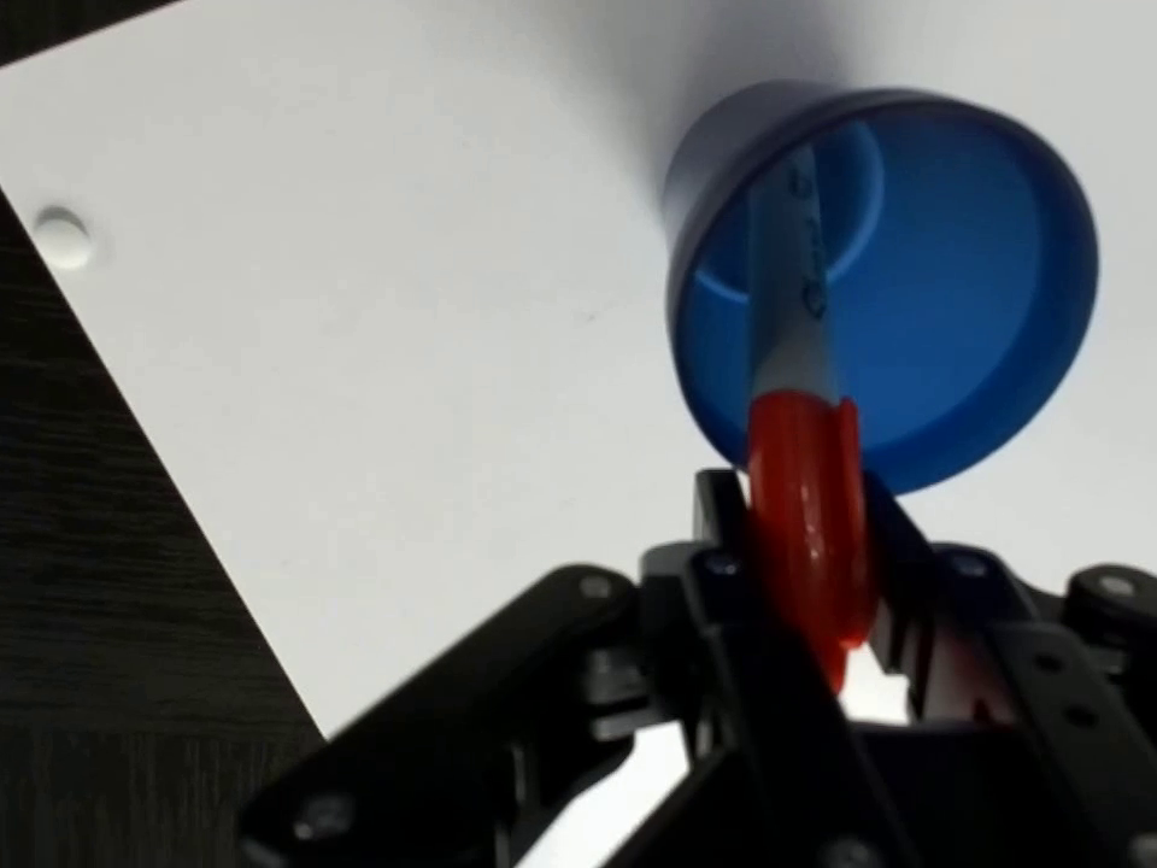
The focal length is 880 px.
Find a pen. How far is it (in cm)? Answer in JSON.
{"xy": [798, 446], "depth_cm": 14.9}
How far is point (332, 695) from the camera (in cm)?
27.0
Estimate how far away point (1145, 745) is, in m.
0.084
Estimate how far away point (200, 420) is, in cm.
23.8
